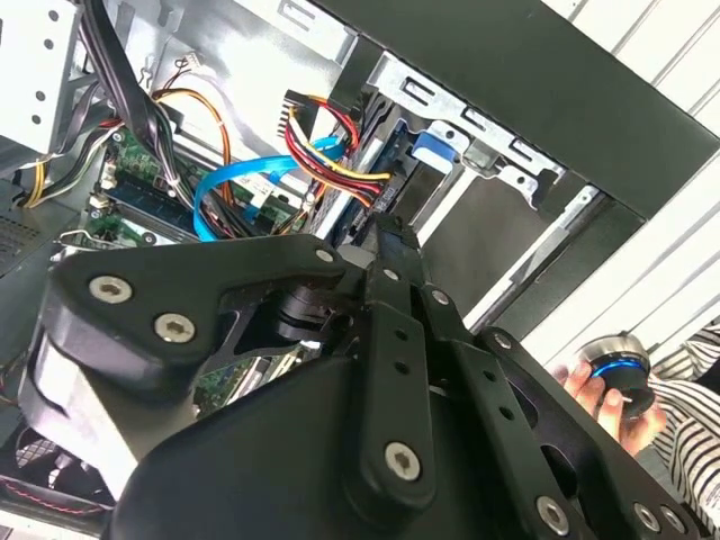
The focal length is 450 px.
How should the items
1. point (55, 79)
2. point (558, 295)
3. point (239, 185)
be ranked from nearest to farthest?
1. point (55, 79)
2. point (558, 295)
3. point (239, 185)

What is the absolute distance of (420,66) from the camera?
0.15 meters

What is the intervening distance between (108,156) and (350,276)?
285 millimetres

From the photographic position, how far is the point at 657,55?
30.3 centimetres

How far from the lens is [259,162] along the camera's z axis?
0.23m

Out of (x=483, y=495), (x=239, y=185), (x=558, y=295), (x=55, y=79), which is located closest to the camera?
(x=483, y=495)

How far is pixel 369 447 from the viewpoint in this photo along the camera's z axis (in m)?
0.06

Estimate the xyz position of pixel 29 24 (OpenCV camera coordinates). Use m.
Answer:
(-0.114, -0.085, 0.153)

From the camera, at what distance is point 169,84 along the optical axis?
302 mm

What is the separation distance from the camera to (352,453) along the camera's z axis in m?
0.06

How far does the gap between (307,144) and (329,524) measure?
15.6 cm

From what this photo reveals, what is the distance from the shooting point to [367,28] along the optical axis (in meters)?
0.14

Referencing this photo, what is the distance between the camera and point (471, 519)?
0.220ft

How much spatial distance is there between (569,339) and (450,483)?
415mm

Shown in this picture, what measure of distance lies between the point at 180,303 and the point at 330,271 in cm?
4.2

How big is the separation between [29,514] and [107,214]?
0.721 ft

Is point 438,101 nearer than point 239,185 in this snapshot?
Yes

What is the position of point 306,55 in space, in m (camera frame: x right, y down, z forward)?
(-0.035, -0.146, 0.305)

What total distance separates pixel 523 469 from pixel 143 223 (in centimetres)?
33.6

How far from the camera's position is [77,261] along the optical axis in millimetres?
71

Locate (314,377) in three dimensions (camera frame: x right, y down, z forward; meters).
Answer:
(-0.008, 0.019, 0.079)

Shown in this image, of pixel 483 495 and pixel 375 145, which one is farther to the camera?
pixel 375 145

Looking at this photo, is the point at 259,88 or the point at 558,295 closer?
the point at 558,295
